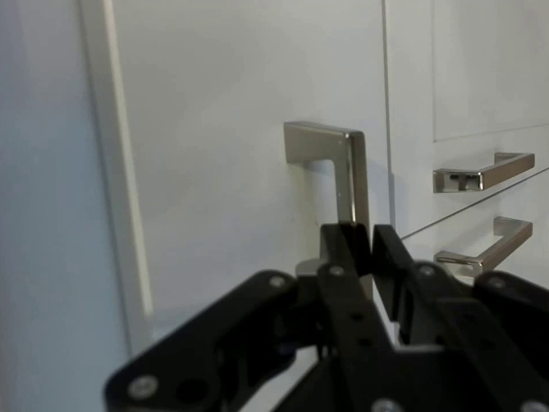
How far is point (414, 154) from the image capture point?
0.274 m

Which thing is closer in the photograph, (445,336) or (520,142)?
(445,336)

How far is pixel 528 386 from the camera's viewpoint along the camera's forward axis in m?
0.073

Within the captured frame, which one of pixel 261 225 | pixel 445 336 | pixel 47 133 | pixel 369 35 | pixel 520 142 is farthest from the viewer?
pixel 520 142

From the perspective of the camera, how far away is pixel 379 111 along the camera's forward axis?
23.7cm

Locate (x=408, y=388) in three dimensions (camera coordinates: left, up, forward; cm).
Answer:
(-2.4, -3.3, 7.5)

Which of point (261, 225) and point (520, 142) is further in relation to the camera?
point (520, 142)

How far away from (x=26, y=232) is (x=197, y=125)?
63mm

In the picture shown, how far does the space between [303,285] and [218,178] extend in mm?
55

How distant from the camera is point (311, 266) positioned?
0.195m

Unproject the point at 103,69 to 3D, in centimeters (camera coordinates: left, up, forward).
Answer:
(5.1, 4.1, 12.6)

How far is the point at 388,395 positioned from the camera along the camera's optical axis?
2.82 inches

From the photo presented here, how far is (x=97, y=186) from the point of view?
12.9 cm

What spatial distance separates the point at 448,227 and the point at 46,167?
0.282m

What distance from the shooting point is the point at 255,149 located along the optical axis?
0.558 feet

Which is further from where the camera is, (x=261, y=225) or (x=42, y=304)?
(x=261, y=225)

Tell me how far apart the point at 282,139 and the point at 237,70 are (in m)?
0.036

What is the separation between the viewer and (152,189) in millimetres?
138

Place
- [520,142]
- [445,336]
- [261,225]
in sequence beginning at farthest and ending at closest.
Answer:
[520,142] → [261,225] → [445,336]

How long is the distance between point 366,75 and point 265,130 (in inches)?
3.34

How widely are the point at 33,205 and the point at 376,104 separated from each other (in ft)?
0.589

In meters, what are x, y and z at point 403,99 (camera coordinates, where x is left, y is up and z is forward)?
(-0.080, 0.066, 0.259)

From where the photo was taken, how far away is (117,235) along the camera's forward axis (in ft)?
0.442
